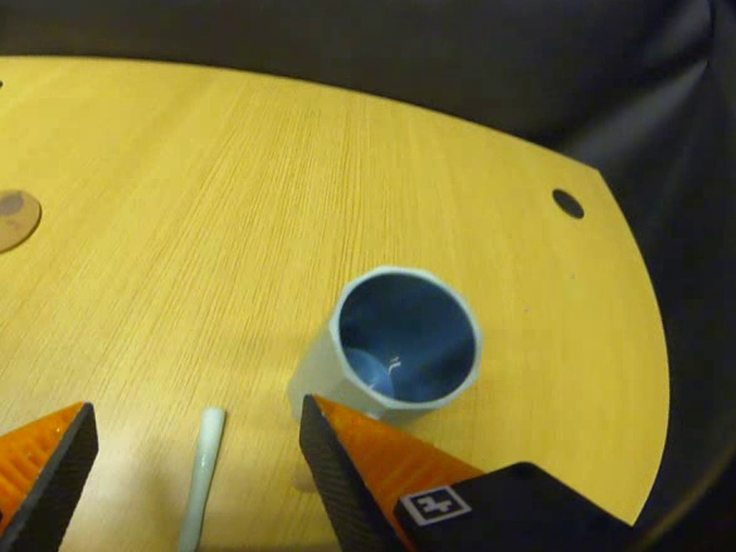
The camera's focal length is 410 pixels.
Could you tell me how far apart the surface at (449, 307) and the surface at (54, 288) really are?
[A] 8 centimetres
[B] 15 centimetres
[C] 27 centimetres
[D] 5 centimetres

[C] 27 centimetres

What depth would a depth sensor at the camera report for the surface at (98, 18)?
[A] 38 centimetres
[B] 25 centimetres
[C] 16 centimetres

[A] 38 centimetres

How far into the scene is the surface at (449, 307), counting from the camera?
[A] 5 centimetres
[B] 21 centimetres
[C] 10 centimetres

[B] 21 centimetres

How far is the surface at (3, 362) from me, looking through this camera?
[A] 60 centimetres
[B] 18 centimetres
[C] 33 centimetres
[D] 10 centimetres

[B] 18 centimetres

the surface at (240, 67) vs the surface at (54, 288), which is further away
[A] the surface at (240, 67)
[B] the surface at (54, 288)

[A] the surface at (240, 67)

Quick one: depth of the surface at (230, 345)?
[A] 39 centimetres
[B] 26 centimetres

[B] 26 centimetres

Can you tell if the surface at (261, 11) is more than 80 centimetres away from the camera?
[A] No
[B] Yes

[A] No

